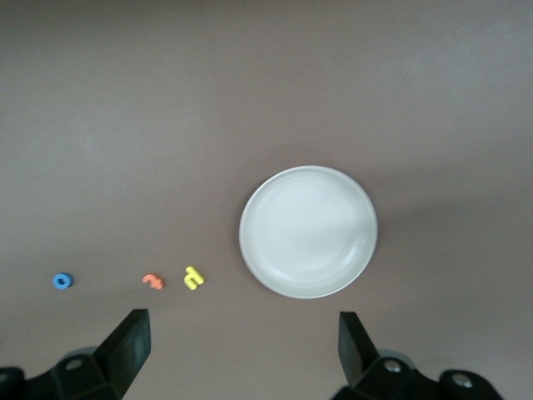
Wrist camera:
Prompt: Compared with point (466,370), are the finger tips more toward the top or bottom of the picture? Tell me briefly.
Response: The finger tips are closer to the top edge than point (466,370).

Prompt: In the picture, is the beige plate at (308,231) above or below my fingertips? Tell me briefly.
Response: The beige plate at (308,231) appears above the fingertips in the picture.

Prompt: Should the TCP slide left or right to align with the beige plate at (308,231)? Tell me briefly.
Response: Right, as far as I can tell.

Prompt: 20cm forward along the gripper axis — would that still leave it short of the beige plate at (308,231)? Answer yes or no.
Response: yes

